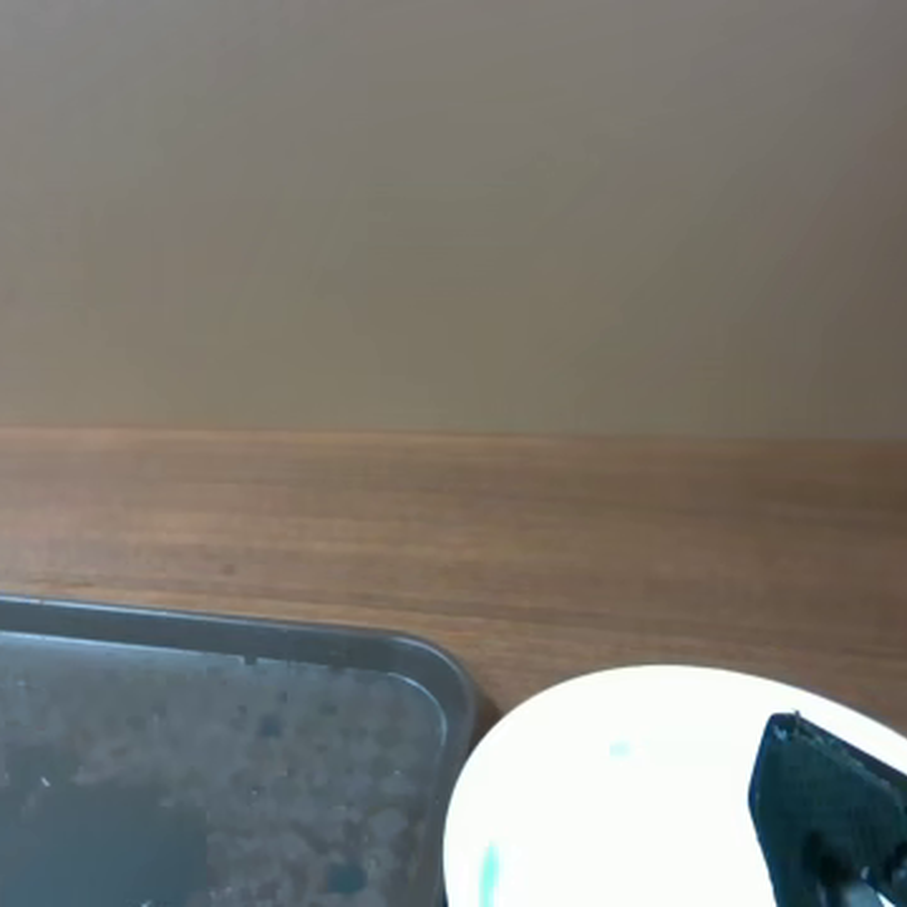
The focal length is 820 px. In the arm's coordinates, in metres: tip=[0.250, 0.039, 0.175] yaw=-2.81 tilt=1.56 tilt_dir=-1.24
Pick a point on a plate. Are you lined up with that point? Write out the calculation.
Plate: pixel (668, 782)
Going straight down, the gripper lands: below the picture
Gap right in the picture: about 0.102 m
Gap up in the picture: about 0.158 m
Picture right, in the arm's axes = (cos(yaw), sin(yaw)) = (cos(-2.81), sin(-2.81)) = (-0.946, -0.326)
Picture up, in the arm's axes = (-sin(yaw), cos(yaw)) = (0.326, -0.946)
Move = gap right * picture right + gap up * picture up = 0.102 * (-0.946, -0.326) + 0.158 * (0.326, -0.946) = (-0.045, -0.183) m
Target = tip + move = (0.250, 0.039) + (-0.045, -0.183) = (0.205, -0.144) m
Length of the move = sqrt((-0.045)^2 + (-0.183)^2) = 0.188 m
Lined up (within 0.02 m)? 0.188 >= 0.02, so no
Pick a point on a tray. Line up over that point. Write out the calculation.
Tray: pixel (119, 731)
Going straight down, the gripper lands: below the picture
Gap right in the picture: about -0.123 m
Gap up in the picture: about 0.203 m
Picture right, in the arm's axes = (cos(yaw), sin(yaw)) = (cos(-2.81), sin(-2.81)) = (-0.946, -0.326)
Picture up, in the arm's axes = (-sin(yaw), cos(yaw)) = (0.326, -0.946)
Move = gap right * picture right + gap up * picture up = -0.123 * (-0.946, -0.326) + 0.203 * (0.326, -0.946) = (0.183, -0.152) m
Target = tip + move = (0.250, 0.039) + (0.183, -0.152) = (0.433, -0.113) m
Length of the move = sqrt(0.183^2 + (-0.152)^2) = 0.238 m
Lined up before the move (within 0.02 m)? 0.238 >= 0.02, so no
